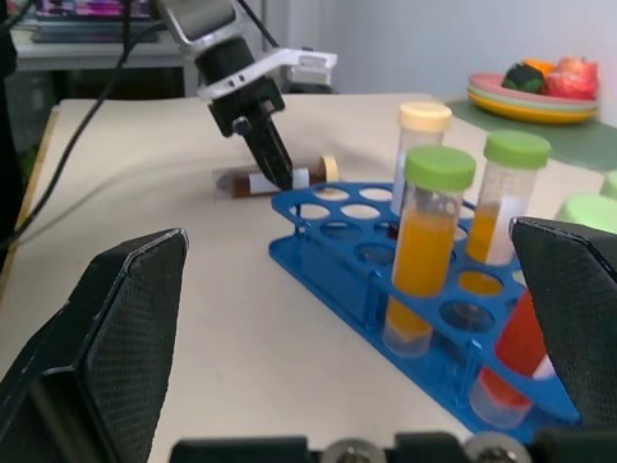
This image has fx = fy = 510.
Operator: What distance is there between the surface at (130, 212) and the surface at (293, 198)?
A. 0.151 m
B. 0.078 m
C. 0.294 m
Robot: A
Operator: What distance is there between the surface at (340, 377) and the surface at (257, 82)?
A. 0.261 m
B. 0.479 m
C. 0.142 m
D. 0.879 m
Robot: A
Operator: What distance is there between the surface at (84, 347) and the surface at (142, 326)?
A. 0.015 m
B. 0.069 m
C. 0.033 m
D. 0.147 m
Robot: A
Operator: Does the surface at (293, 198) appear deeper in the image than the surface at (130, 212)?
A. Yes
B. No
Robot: B
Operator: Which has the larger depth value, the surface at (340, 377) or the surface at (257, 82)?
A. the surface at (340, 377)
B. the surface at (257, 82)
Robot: B
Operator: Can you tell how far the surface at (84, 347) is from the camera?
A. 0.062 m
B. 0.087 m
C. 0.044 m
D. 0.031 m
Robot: A
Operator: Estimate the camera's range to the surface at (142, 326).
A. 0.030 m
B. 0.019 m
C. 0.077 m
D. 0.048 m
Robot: C
